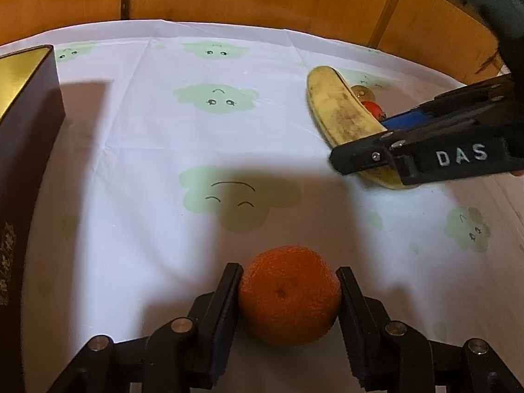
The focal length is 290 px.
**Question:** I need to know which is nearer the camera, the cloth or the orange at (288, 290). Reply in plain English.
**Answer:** In the comparison between the cloth and the orange at (288, 290), the closer to the camera is the orange.

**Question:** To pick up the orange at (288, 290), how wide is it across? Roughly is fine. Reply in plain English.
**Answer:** The estimated width of the orange at (288, 290) is 37 millimeters.

